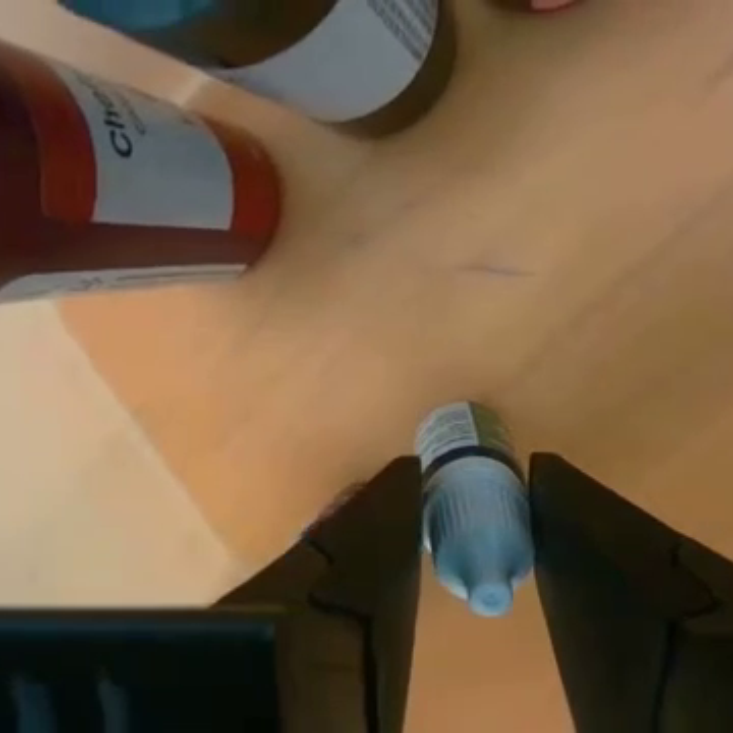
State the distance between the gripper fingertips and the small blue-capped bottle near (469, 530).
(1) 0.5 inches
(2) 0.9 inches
(1)
